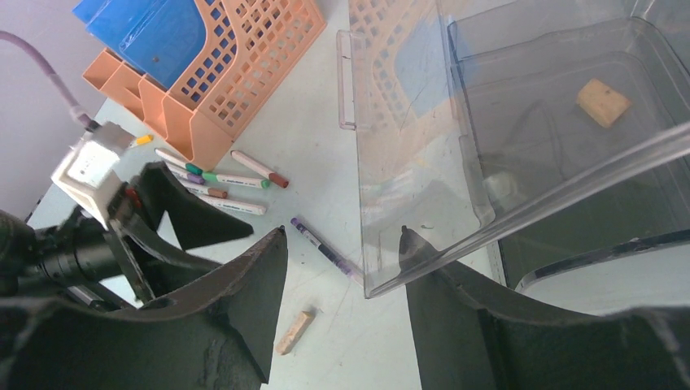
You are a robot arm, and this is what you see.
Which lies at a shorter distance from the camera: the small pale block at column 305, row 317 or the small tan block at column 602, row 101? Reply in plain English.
Comparing the small pale block at column 305, row 317 and the small tan block at column 602, row 101, the smaller distance from the camera belongs to the small tan block.

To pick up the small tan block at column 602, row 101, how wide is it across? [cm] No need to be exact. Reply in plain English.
For the small tan block at column 602, row 101, the width is 4cm.

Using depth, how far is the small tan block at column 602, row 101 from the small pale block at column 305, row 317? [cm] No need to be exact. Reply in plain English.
distance from the small tan block at column 602, row 101 to the small pale block at column 305, row 317 is roughly 37cm

